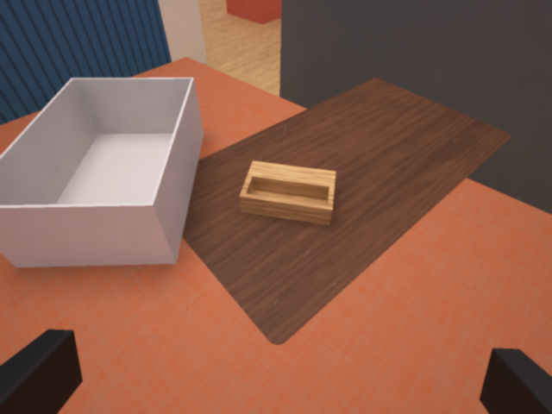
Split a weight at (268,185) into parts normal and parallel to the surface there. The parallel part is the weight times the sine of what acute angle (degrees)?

90

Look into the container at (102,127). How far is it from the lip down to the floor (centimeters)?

8.2

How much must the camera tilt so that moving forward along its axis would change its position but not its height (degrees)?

47

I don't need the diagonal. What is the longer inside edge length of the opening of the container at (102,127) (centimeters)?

22.3

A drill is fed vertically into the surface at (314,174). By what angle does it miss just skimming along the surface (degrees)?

90

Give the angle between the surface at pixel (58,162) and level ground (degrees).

90

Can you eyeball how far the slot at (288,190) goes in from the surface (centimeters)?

2.2

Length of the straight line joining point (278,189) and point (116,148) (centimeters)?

24.2

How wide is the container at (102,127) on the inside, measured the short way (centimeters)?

15.0

